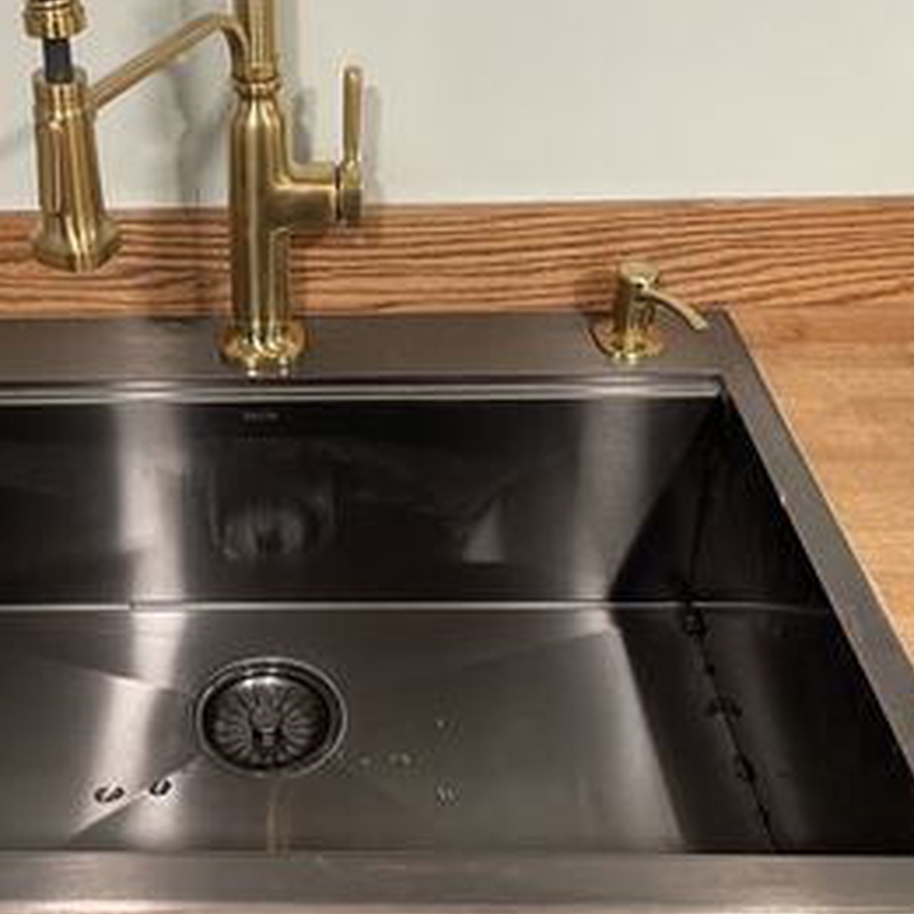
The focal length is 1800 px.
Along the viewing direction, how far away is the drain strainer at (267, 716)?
1.398 meters
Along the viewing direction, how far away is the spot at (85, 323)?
1.513 meters
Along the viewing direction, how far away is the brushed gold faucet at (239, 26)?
1.285 meters
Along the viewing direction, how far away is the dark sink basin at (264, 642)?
1.470 meters
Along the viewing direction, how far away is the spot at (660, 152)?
1.458 meters
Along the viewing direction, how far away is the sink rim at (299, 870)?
1.021 meters
